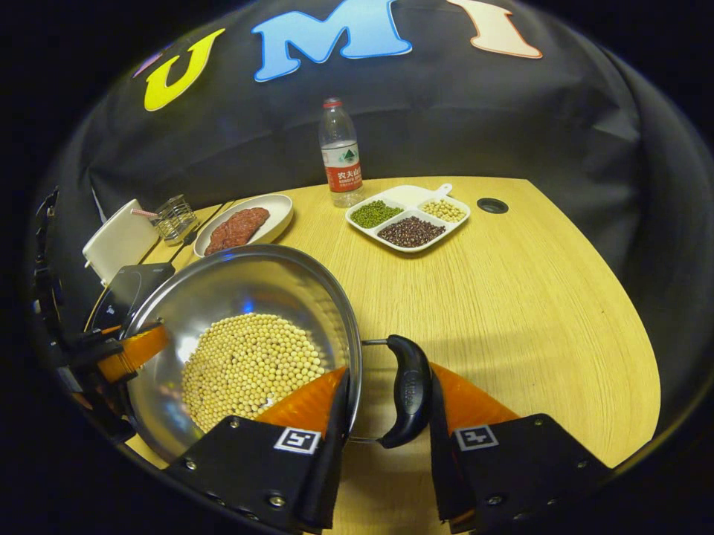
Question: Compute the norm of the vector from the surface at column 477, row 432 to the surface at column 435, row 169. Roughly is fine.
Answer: 512 millimetres.

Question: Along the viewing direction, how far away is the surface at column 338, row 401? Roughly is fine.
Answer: 99 millimetres.

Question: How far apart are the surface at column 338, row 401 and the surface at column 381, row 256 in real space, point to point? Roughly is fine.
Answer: 218 millimetres.

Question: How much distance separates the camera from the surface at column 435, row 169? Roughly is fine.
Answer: 448 millimetres.

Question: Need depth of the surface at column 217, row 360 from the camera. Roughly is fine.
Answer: 199 millimetres.

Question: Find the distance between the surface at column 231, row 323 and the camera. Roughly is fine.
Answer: 234 millimetres.

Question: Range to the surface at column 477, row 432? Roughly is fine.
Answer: 56 millimetres.

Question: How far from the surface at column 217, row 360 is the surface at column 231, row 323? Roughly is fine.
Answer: 51 millimetres.

